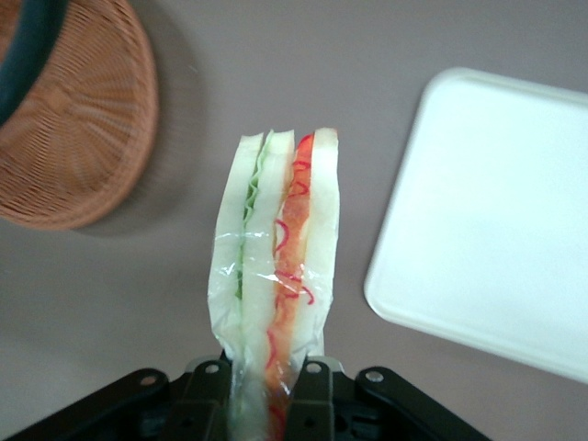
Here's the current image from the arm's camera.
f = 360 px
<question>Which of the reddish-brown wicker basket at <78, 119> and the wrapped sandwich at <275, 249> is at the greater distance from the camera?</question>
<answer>The reddish-brown wicker basket</answer>
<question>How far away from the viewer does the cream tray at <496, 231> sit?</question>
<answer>0.363 m</answer>
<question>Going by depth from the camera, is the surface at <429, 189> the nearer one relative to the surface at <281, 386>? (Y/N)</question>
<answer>N</answer>
